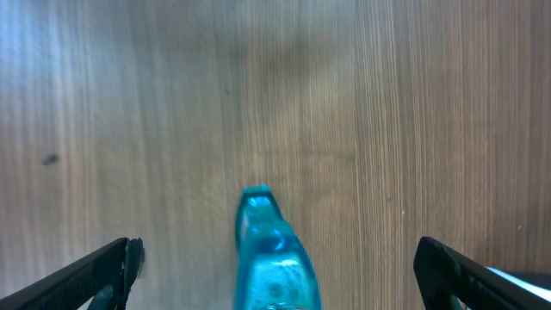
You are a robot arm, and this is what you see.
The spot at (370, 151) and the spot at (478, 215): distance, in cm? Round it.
about 14 cm
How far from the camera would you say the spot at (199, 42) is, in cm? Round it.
about 23 cm
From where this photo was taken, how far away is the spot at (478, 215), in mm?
about 283 mm
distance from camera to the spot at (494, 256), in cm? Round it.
about 29 cm
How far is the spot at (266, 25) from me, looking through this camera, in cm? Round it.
about 24 cm
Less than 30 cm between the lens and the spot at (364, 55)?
yes
